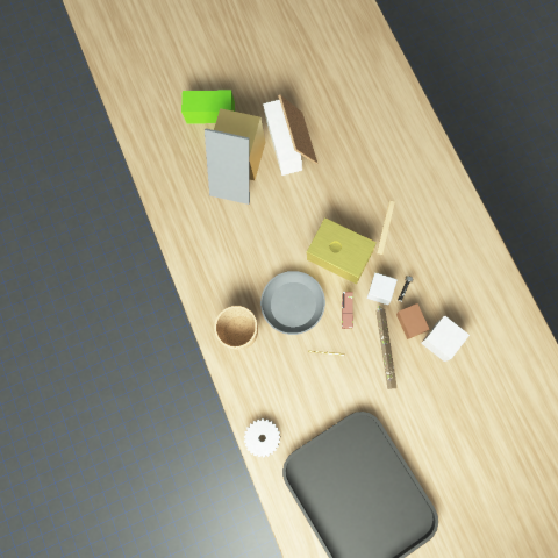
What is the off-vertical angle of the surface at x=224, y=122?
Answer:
approximately 90°
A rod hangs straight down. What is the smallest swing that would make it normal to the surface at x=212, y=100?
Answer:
approximately 0°
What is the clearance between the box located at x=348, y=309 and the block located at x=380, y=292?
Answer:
approximately 2.5 centimetres
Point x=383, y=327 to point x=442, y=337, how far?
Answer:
approximately 9.6 centimetres
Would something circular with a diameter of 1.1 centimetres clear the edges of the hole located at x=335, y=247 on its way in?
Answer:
yes
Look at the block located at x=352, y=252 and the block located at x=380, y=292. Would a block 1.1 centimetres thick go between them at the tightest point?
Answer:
yes
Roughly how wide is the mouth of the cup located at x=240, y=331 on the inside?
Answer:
approximately 6.2 centimetres
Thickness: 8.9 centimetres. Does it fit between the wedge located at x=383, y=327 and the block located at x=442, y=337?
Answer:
no
